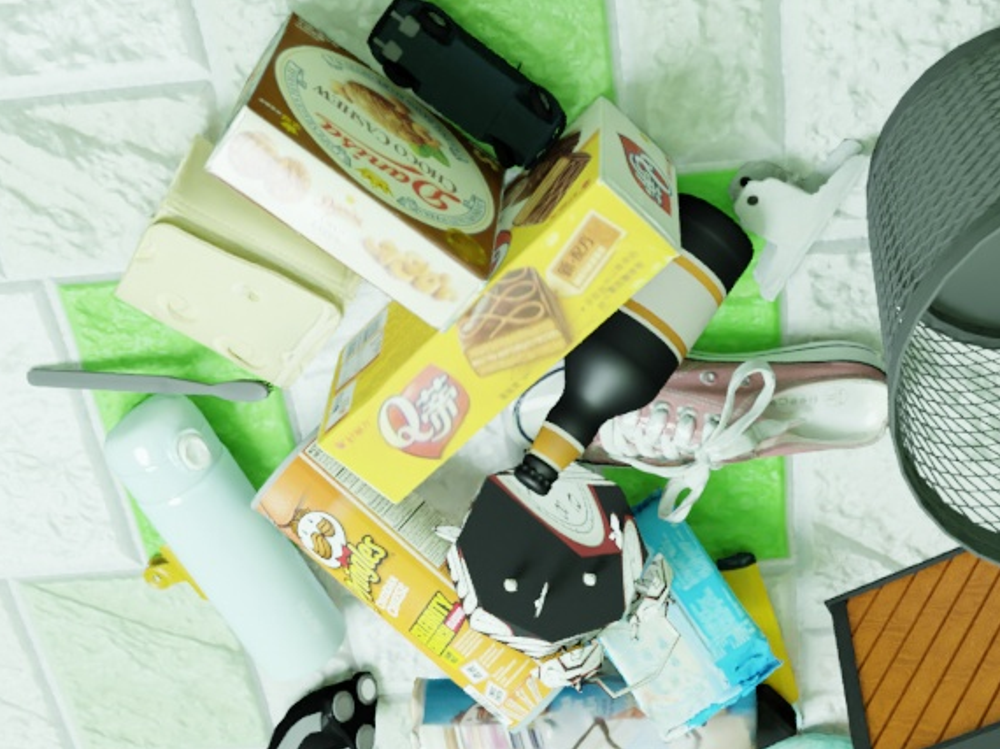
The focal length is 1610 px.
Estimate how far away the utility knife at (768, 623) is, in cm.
111.0
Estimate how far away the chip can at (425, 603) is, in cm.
100.0
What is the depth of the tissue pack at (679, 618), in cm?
101.8
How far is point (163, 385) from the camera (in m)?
0.967
